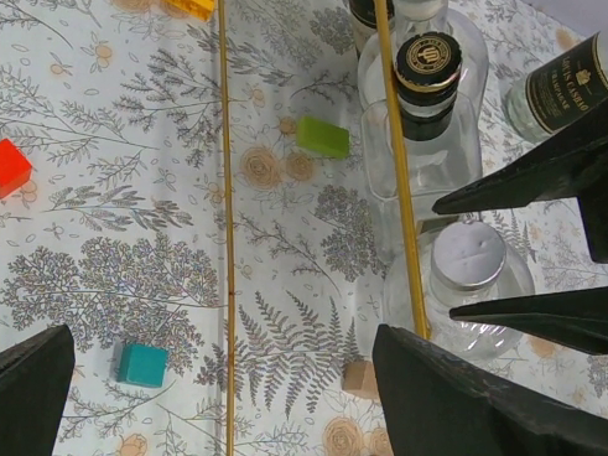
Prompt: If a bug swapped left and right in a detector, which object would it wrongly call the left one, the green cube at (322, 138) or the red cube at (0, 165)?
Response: the green cube

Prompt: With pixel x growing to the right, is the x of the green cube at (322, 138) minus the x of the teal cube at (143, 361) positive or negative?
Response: positive

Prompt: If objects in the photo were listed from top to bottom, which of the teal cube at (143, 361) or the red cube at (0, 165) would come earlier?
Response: the red cube

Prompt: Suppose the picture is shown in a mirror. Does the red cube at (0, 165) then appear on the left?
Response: no

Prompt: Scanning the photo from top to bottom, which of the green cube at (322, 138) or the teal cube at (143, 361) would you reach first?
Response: the green cube

